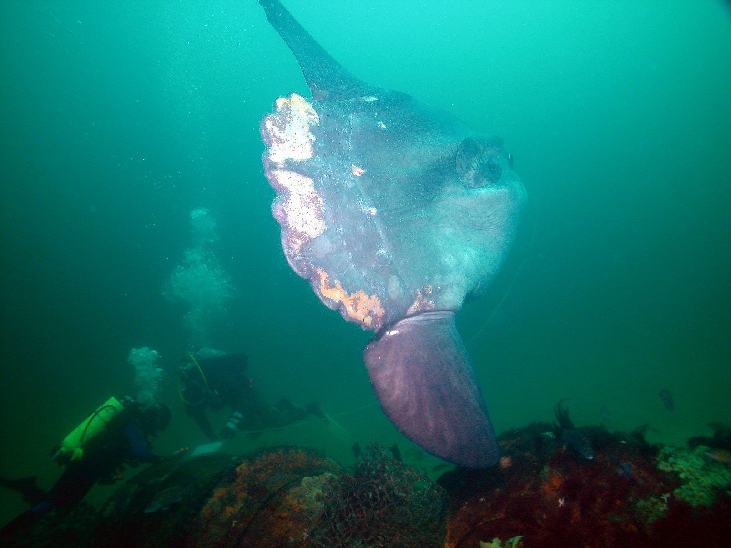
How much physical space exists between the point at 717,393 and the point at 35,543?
25233 millimetres

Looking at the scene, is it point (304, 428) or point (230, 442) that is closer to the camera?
point (230, 442)

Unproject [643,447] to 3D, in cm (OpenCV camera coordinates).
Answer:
(260, 162, 243)

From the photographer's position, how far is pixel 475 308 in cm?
1563

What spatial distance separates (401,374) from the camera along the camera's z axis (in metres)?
2.30

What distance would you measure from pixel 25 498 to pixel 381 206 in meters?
8.43

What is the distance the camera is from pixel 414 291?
2.57m

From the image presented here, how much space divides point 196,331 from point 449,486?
18.2 meters

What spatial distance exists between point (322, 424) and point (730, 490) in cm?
1402

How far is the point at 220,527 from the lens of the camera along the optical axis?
2.72m

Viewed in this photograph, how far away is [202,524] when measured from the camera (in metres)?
2.76

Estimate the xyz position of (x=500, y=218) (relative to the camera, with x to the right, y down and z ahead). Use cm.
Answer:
(163, -67, 315)

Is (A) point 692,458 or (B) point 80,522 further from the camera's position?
(B) point 80,522

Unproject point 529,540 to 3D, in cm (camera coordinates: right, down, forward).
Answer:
(130, 212, 207)

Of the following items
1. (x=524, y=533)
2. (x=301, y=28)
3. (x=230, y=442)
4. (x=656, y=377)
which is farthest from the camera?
(x=656, y=377)

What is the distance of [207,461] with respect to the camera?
4480 millimetres

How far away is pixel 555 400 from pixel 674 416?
184 inches

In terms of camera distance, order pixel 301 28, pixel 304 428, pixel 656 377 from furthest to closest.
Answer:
pixel 656 377 → pixel 304 428 → pixel 301 28

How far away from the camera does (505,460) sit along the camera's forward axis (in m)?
2.79

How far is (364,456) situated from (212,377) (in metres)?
5.97

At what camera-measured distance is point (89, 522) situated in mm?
4336

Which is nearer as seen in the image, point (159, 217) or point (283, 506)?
point (283, 506)

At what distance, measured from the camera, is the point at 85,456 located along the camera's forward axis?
194 inches
